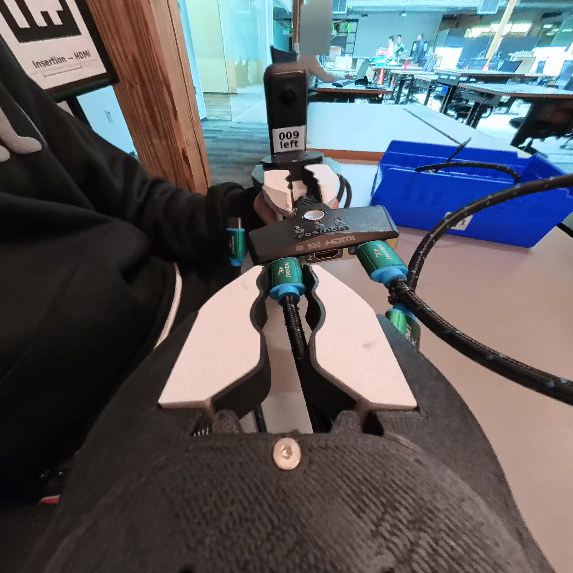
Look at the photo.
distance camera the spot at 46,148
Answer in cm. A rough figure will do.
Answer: ~25 centimetres
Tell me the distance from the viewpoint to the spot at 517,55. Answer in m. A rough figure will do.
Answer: ~4.10 metres
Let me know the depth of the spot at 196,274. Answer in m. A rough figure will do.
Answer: ~0.41 metres
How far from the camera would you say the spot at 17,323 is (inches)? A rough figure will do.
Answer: ~7 inches
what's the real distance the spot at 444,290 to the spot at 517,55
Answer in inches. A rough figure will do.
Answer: ~260 inches
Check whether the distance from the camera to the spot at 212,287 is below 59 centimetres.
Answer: yes
